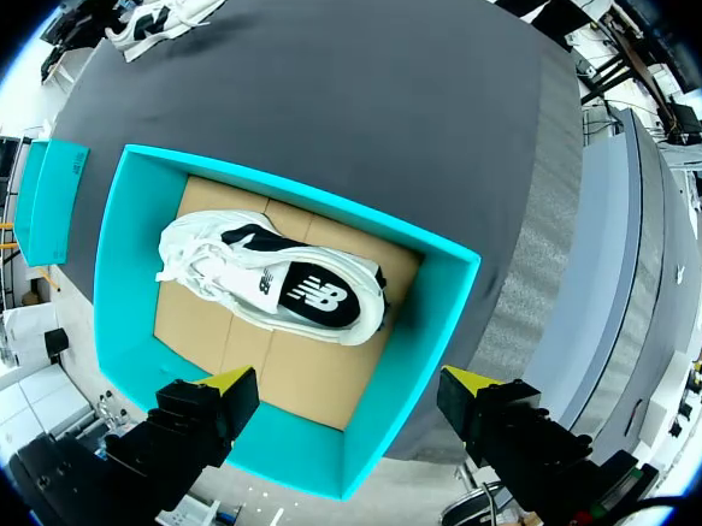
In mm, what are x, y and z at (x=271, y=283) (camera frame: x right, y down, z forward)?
(-72, 18, 221)

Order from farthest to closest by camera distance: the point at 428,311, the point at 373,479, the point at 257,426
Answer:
the point at 373,479, the point at 257,426, the point at 428,311

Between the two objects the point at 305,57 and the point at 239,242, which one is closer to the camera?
the point at 239,242

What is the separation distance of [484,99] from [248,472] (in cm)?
59.6

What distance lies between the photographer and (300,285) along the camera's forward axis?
26.5cm

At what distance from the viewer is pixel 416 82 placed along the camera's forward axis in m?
0.299

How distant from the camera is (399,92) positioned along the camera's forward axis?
30.1cm

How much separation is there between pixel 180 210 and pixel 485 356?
0.507 m

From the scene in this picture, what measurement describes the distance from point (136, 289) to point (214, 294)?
0.606 feet

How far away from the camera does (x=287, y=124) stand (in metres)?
0.308

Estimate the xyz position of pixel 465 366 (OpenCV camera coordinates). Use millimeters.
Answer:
(168, 149, 323)

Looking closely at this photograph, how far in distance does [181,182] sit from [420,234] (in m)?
0.335

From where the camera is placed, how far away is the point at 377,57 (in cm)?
29.8

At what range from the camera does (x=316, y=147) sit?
0.309 metres

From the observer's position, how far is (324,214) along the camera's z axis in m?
0.279

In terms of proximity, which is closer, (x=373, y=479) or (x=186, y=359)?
(x=186, y=359)

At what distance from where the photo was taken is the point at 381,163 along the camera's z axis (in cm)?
30.9

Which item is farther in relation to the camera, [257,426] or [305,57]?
[305,57]

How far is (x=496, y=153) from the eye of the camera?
11.94 inches

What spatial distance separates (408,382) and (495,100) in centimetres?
41.9

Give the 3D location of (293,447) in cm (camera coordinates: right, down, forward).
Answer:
(-7.5, 23.7, 26.0)

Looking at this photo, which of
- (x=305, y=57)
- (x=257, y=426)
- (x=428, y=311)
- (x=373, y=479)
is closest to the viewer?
(x=428, y=311)

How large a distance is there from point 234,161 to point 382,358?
33.7 cm
